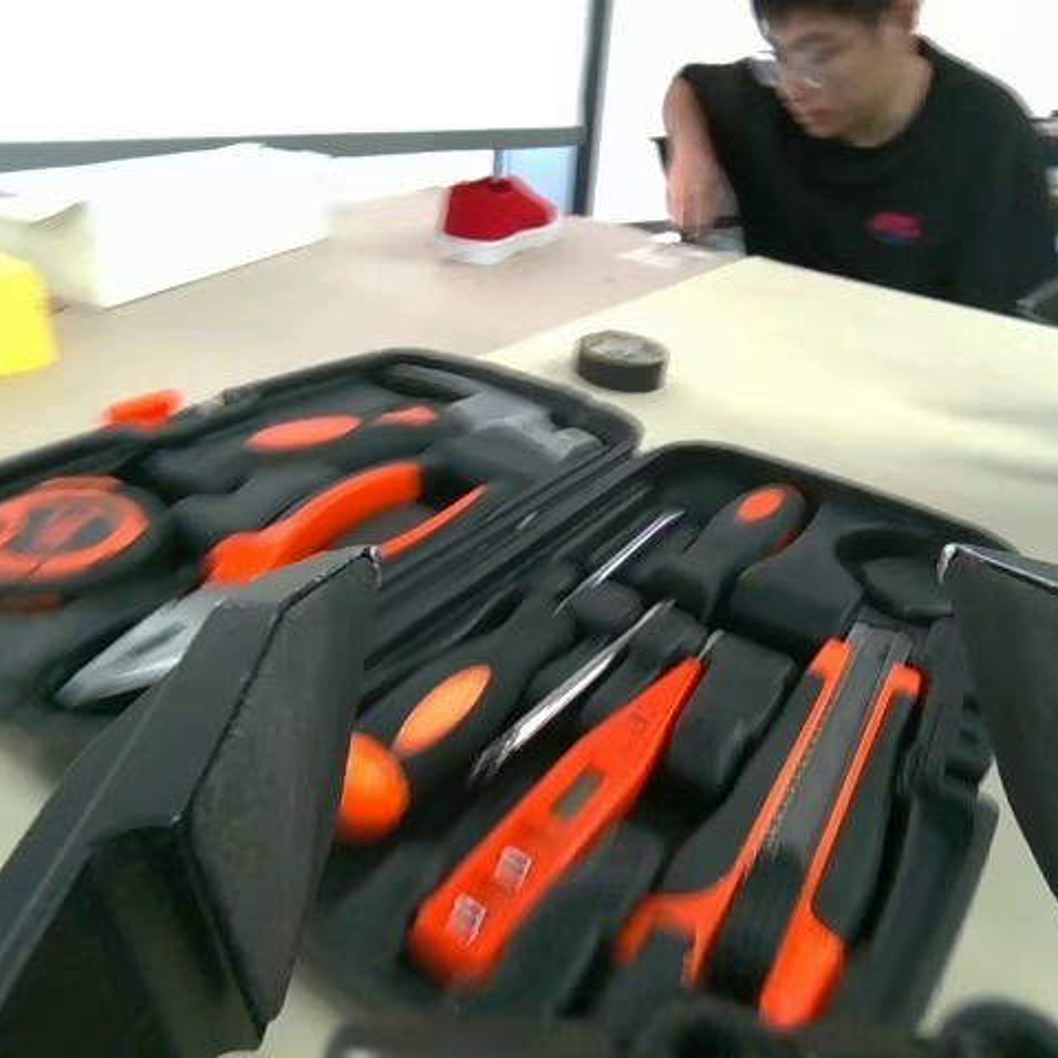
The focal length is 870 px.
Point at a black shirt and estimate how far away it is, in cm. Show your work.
Location: (882, 155)
Opposite edges: (739, 200), (1044, 167)
Span in pixels = sqrt((1044 - 739)^2 + (200 - 167)^2) = 307 px
Real span ≈ 32.1 cm
Distance from the camera = focal length * real span / span in pixels = 870 * 32.1 / 307 = 91.0 cm
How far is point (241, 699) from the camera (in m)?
0.066
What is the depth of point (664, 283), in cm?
73.6
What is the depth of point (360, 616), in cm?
9.6
